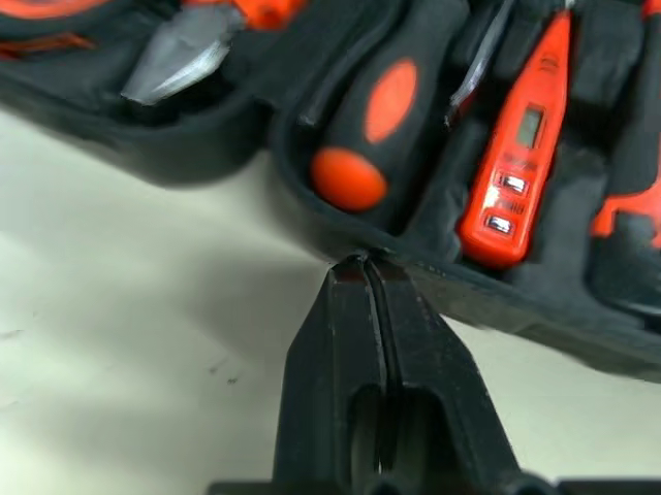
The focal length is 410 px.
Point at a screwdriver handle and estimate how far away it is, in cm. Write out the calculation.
Pixel: (367, 134)
Opposite edges: (355, 82), (428, 116)
Size in pixels = √((428 − 355)² + (116 − 82)²) = 81 px
Physical size ≈ 2.2 cm
Distance from the camera = focal length × physical size / size in pixels = 410 × 2.2 / 81 = 11.1 cm
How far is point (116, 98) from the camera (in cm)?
11.5
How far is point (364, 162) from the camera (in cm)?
10.4
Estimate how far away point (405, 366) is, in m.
0.06
